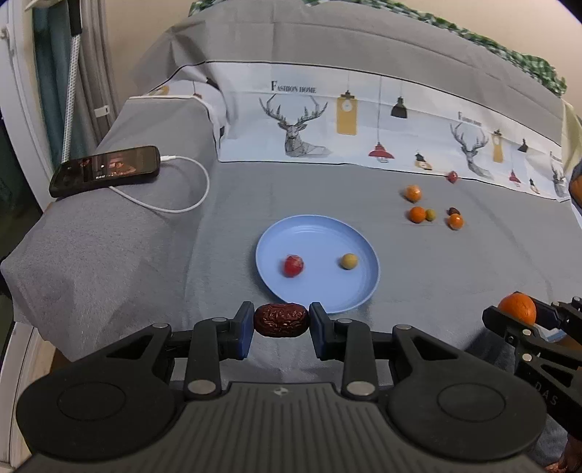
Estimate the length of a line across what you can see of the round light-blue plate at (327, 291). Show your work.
Real size ≈ 20.1 cm
Edge pixels: (257, 245), (378, 279)
Size in pixels = √((378 - 257)² + (279 - 245)²) = 126 px
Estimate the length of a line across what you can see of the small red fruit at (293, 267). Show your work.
Real size ≈ 3.4 cm
Edge pixels: (293, 255), (293, 277)
Size in pixels = 277 - 255 = 22 px
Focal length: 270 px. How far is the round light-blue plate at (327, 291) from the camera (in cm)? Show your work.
Distance = focal length · real size / size in pixels = 270 · 20.1 / 126 = 43.1 cm
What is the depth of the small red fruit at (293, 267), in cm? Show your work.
Distance = focal length · real size / size in pixels = 270 · 3.4 / 22 = 41.7 cm
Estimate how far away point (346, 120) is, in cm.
70.3
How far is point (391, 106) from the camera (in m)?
0.684
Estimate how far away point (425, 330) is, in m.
0.367
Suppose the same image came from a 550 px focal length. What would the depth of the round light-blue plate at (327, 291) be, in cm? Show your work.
Distance = focal length · real size / size in pixels = 550 · 20.1 / 126 = 87.7 cm
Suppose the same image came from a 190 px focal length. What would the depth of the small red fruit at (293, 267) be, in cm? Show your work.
Distance = focal length · real size / size in pixels = 190 · 3.4 / 22 = 29.4 cm
